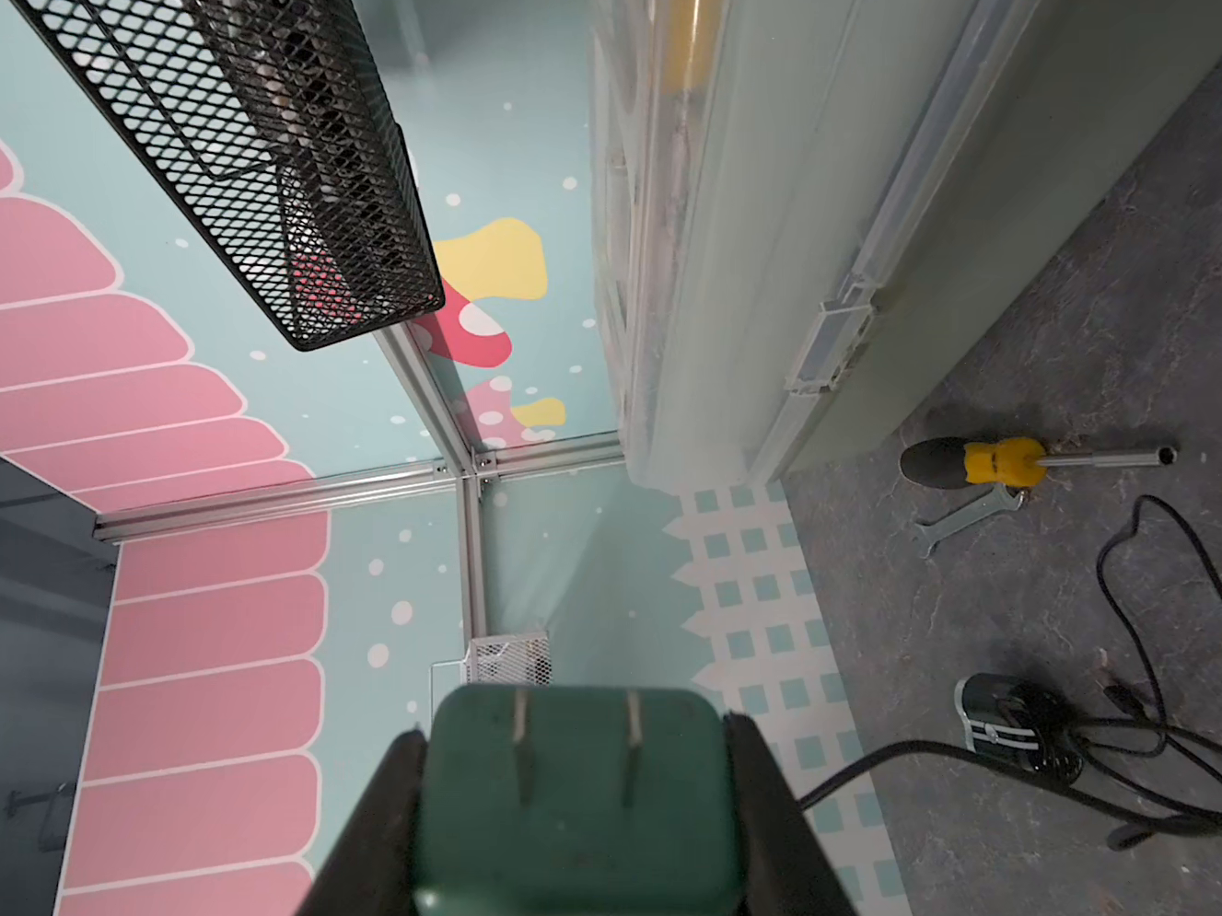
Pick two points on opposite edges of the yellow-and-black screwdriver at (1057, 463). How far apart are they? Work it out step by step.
Physical size ≈ 16.1 cm
Opposite edges: (900, 463), (1171, 463)
Size in pixels = 1171 − 900 = 271 px
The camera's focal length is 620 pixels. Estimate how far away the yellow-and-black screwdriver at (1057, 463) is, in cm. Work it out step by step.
Distance = focal length × physical size ÷ size in pixels = 620 × 16.1 ÷ 271 = 36.8 cm
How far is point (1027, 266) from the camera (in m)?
0.312
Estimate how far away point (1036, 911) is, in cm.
41.1
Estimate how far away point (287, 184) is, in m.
0.264
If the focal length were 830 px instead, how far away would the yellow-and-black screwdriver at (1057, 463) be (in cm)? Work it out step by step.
Distance = focal length × physical size ÷ size in pixels = 830 × 16.1 ÷ 271 = 49.3 cm
